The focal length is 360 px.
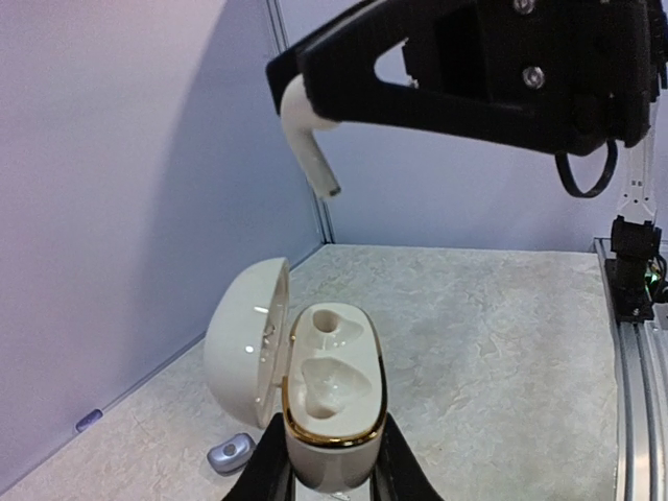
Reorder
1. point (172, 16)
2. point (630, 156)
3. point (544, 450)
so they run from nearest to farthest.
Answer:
point (544, 450), point (630, 156), point (172, 16)

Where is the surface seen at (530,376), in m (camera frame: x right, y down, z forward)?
(0.261, 0.171, 0.394)

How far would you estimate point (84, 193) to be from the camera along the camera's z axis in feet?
1.626

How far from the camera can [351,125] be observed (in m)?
0.883

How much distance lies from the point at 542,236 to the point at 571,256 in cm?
10.8

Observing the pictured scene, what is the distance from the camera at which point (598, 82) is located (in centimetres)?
7.8

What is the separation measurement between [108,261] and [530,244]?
2.901 ft

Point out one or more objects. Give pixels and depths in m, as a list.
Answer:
- white charging case [334, 395]: 0.073 m

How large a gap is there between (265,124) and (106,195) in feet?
1.462

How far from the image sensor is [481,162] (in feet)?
2.423

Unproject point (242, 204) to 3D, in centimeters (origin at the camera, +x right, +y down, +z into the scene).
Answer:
(-20.4, -9.5, 80.1)

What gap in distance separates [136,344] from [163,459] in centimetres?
26.1

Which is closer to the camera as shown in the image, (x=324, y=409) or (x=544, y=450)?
(x=324, y=409)

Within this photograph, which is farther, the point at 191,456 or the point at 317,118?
the point at 191,456

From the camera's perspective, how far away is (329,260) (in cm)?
89.0

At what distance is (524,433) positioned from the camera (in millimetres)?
320

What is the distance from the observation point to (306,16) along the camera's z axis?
80.2 cm

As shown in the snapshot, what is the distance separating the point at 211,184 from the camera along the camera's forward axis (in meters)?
0.723
